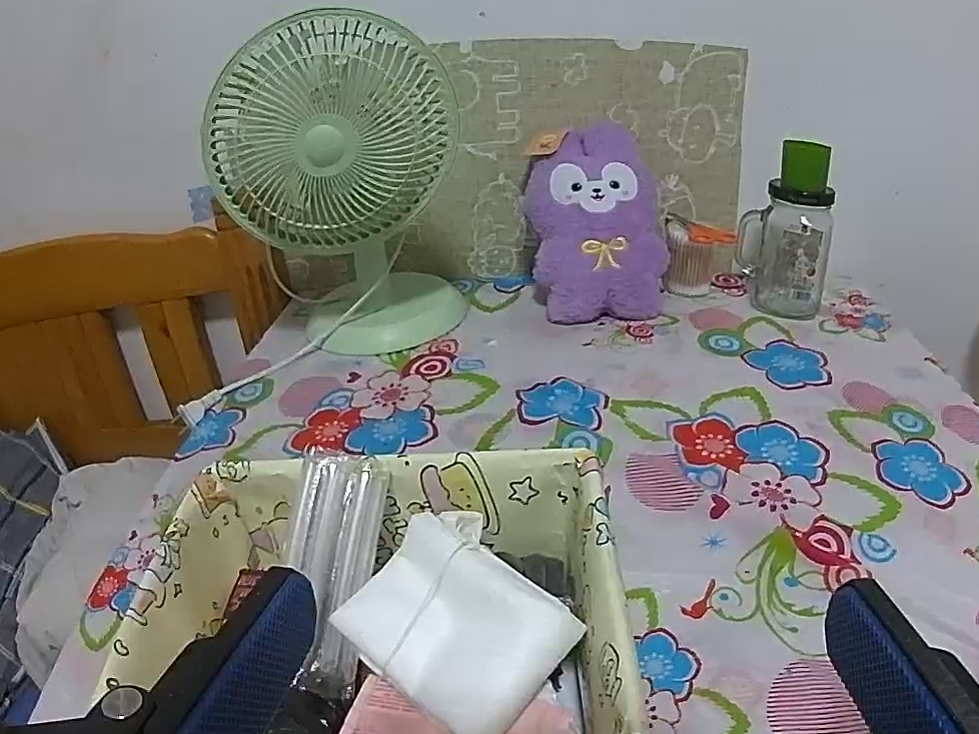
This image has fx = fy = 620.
1. To stop the purple plush toy from being pushed sideways into the green lid, which side of the purple plush toy should a stopper go on, right or left, as the camera sees it?
right
2. Pulled directly away from the camera, would the white drawstring pouch lead the way ahead of the green desk fan?
no
3. If a person looks straight into the lens, is the green lid on their right side relative to the purple plush toy?
no
4. Would a negative result for the width of the purple plush toy minus the width of the white drawstring pouch indicate a calculation mistake?
yes
